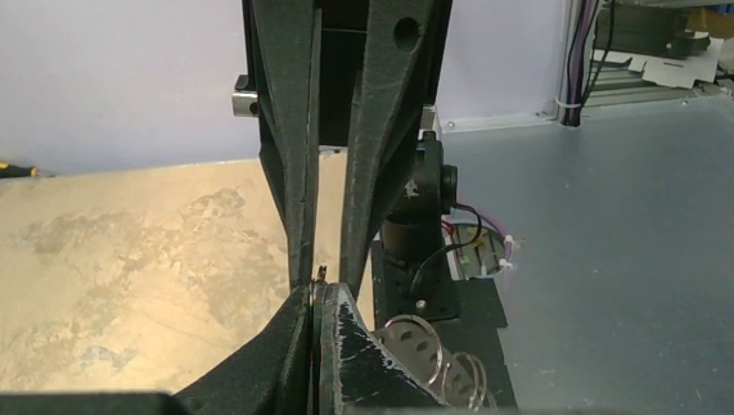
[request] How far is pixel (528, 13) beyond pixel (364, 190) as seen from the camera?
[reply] 0.59 metres
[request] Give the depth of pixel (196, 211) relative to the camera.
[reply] 0.71 metres
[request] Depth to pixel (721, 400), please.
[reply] 0.44 metres
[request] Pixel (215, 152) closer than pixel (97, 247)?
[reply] No
